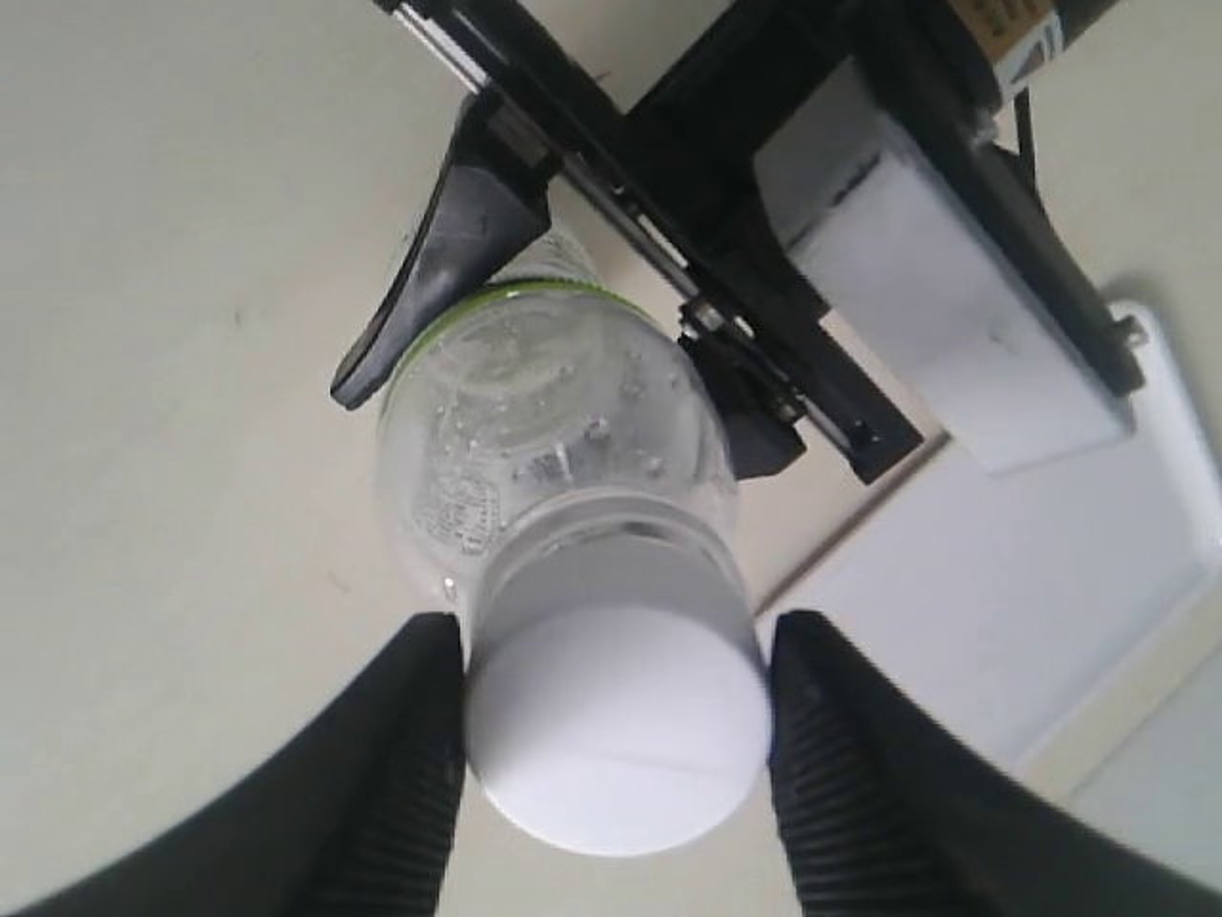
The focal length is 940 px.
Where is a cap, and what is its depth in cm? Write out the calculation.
Location: (621, 715)
Opposite edges: (588, 542), (638, 855)
Span in pixels = √((638 − 588)² + (855 − 542)²) = 317 px
Physical span ≈ 3.5 cm
Depth = focal length × physical span / span in pixels = 940 × 3.5 / 317 = 10.4 cm
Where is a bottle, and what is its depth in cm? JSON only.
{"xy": [520, 482], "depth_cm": 14.8}
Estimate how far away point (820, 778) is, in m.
0.10
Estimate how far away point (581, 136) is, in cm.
19.4
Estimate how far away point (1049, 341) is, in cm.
14.0
